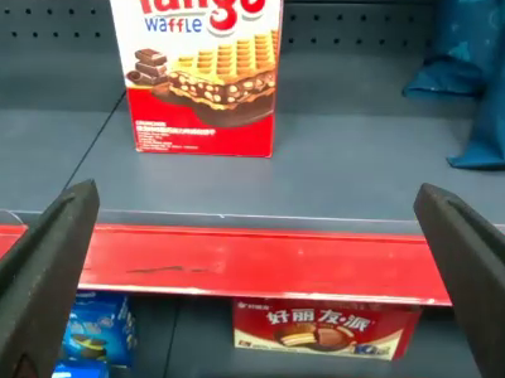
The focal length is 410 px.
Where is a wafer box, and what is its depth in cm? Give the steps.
Position in the image: (197, 27)
Endpoints: (123, 68), (277, 68)
Apparent size = 277 - 123 = 154 px
True size ~ 10.3 cm
Depth = focal length * true size / apparent size = 410 * 10.3 / 154 = 27.4 cm
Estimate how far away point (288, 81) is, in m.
0.418
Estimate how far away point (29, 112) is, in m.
0.366
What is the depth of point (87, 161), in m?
0.302
